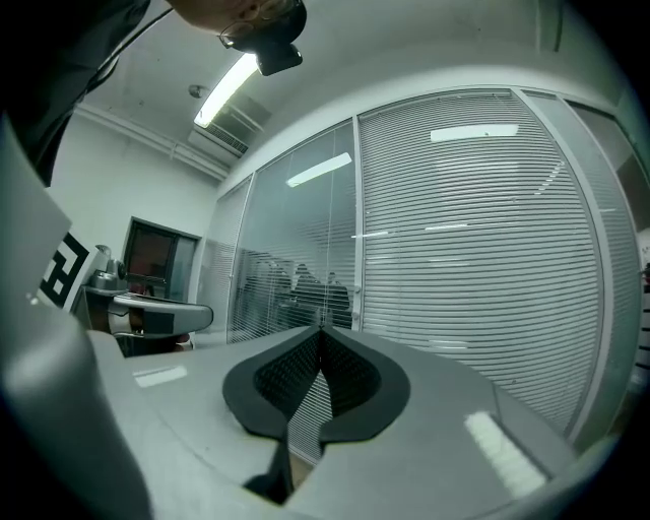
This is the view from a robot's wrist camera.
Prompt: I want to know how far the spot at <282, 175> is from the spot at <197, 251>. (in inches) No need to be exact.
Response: roughly 82 in

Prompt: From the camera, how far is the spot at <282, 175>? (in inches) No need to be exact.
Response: roughly 46 in

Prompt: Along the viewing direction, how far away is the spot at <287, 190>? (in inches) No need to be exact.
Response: roughly 42 in

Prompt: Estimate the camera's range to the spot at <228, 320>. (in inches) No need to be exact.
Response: roughly 42 in

